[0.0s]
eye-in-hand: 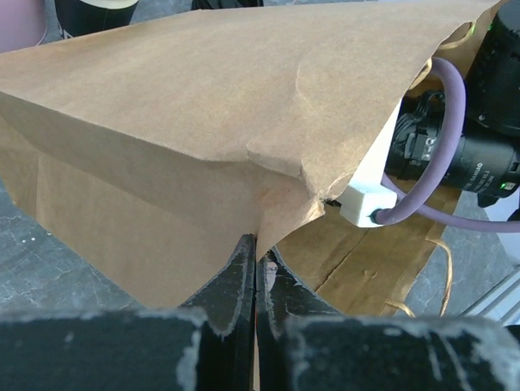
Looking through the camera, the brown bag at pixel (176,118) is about 6.1 inches away.
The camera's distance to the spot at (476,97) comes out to 7.9 inches.
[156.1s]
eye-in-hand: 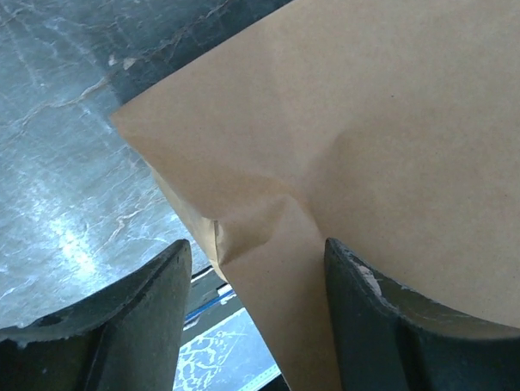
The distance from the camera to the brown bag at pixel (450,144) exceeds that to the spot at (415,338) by 4.1 inches.
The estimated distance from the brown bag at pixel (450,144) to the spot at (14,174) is 8.0 inches.
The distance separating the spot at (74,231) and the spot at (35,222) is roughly 1.0 inches.
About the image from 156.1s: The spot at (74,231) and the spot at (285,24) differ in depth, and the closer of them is the spot at (285,24).
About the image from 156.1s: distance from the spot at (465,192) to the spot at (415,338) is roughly 4.7 inches
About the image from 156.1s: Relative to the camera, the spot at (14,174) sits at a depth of 7.0 inches.
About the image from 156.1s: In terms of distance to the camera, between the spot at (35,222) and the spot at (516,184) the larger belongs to the spot at (35,222).
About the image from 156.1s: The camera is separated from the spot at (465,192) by 6.3 inches.
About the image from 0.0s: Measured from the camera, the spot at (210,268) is 6.4 inches away.
